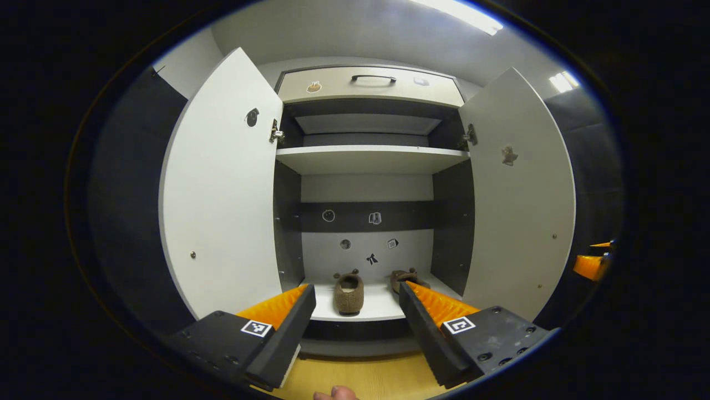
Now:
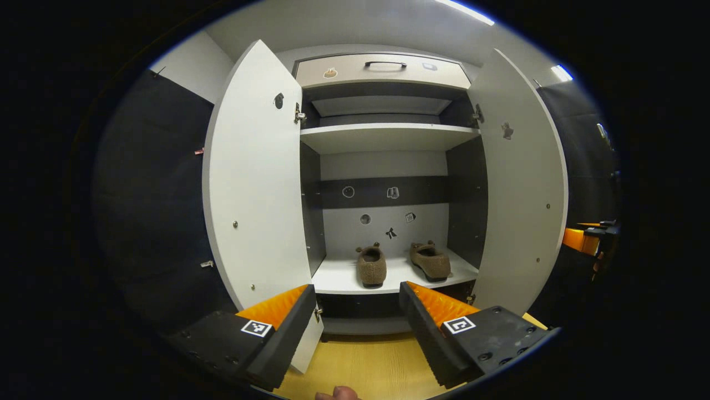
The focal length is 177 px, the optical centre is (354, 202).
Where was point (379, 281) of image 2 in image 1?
[355, 310]
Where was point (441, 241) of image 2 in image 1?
[424, 269]
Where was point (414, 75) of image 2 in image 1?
[403, 91]
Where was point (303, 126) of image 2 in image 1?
[280, 146]
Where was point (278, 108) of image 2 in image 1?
[251, 125]
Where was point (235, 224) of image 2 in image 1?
[193, 255]
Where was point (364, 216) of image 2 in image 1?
[344, 241]
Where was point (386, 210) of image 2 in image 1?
[367, 235]
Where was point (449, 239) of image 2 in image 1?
[433, 266]
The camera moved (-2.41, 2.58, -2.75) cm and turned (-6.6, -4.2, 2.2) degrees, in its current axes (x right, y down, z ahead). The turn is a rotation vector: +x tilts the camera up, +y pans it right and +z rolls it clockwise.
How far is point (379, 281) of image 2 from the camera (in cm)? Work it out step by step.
Match in image 1: (355, 310)
Lens distortion: too large to triangulate
Depth by eye ≈ 41.4 cm
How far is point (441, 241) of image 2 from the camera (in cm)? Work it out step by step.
Match in image 1: (424, 269)
Lens distortion: too large to triangulate
Depth by eye ≈ 65.0 cm
